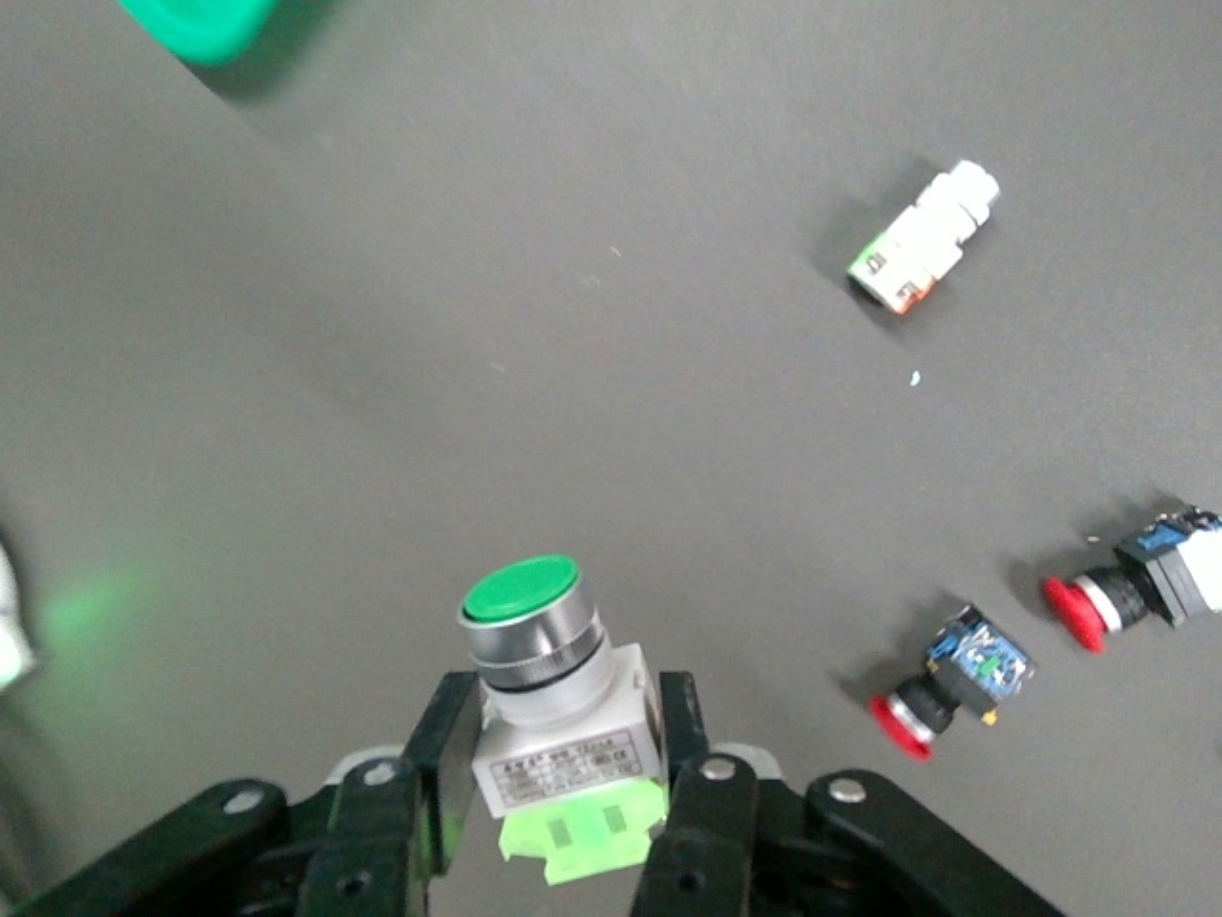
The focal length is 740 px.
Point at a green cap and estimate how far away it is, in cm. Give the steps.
Position in the image: (524, 587)
Edges: (465, 613), (575, 565)
Apparent size = sqrt((575 - 465)^2 + (613 - 565)^2) = 120 px
Real size ≈ 2.5 cm
Distance from the camera = focal length * real size / apparent size = 740 * 2.5 / 120 = 15.4 cm
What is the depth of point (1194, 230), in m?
0.316
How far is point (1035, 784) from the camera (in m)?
0.386
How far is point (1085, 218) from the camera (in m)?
0.323
